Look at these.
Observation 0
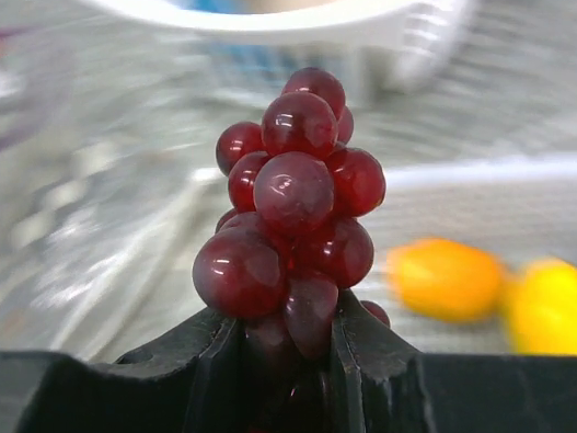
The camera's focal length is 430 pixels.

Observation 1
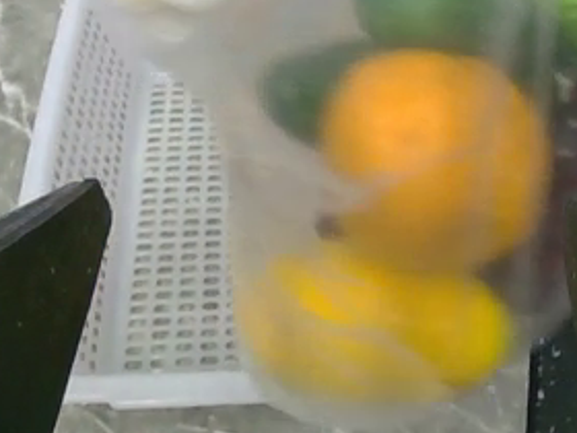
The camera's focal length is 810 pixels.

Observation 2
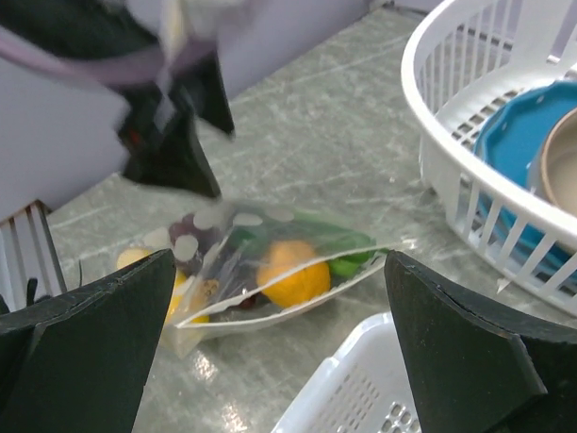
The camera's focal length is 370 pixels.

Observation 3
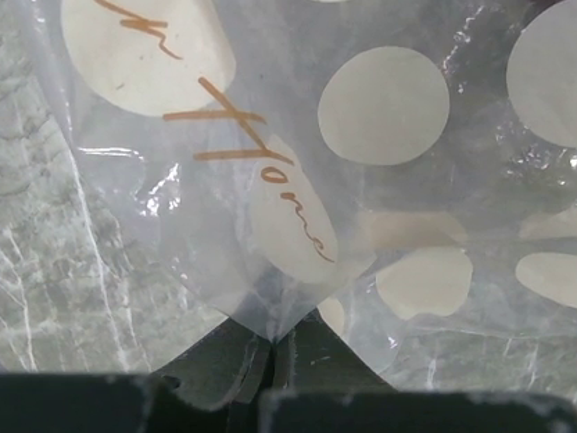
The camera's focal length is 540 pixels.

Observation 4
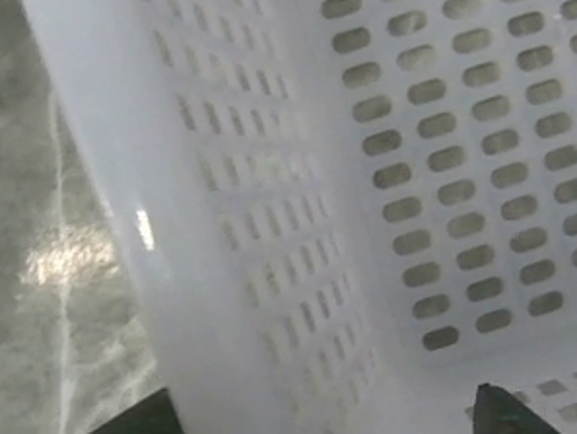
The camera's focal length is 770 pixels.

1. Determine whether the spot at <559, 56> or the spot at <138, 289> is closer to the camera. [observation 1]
the spot at <559, 56>
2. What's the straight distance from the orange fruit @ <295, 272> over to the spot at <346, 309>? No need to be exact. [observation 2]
about 9 centimeters
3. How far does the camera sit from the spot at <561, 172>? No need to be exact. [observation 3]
about 18 centimeters
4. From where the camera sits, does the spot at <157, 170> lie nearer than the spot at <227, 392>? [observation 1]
no
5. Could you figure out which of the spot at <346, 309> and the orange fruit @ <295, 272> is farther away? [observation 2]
the spot at <346, 309>
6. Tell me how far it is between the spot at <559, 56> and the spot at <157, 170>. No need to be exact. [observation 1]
about 43 centimeters
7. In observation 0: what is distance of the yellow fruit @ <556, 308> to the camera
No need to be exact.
about 30 centimeters
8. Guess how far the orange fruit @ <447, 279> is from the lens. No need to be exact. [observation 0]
about 32 centimeters
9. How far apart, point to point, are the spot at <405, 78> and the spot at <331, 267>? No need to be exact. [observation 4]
about 6 centimeters
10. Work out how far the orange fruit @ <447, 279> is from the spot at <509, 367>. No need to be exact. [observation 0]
about 31 centimeters
